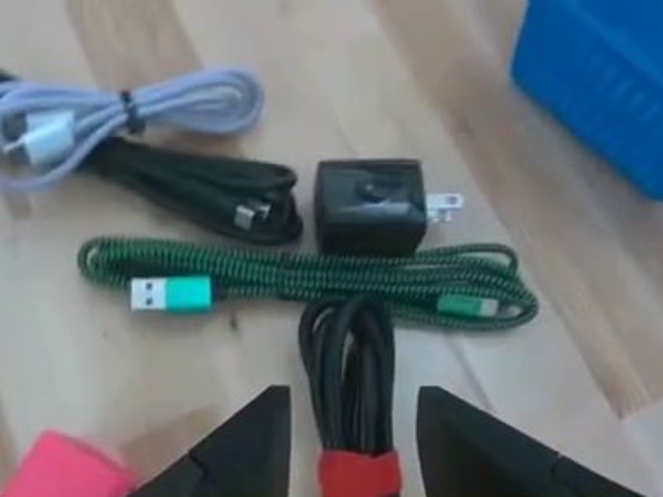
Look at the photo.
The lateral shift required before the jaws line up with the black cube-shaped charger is 1.5 centimetres to the right.
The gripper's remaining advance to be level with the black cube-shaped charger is 10.8 centimetres.
